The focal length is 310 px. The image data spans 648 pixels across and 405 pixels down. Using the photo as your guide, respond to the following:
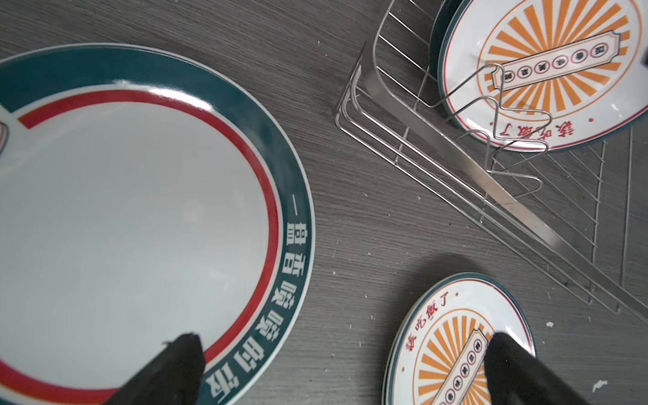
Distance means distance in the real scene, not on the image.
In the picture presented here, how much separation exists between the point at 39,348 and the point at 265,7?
10.32 inches

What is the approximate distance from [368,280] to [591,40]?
26.1 centimetres

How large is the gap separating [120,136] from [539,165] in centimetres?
45.0

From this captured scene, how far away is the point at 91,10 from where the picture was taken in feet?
0.69

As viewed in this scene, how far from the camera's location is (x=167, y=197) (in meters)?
0.20

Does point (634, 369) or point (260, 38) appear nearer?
point (260, 38)

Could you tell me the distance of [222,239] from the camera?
0.667ft

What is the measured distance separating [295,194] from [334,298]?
98 millimetres

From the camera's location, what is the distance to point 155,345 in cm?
18.3

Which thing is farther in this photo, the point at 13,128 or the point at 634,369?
the point at 634,369

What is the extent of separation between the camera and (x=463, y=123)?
30.1cm

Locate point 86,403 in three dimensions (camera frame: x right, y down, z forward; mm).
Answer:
(-116, 91, 165)

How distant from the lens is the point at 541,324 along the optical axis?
350 mm

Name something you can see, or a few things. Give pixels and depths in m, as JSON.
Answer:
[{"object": "frontmost sunburst plate", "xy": [555, 40], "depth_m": 0.236}]

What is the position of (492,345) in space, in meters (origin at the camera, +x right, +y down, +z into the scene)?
(0.051, 0.040, 0.092)

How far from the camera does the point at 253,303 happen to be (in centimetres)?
20.0

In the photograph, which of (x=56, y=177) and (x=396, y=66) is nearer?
(x=56, y=177)

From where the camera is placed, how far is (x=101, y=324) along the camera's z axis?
0.18 metres
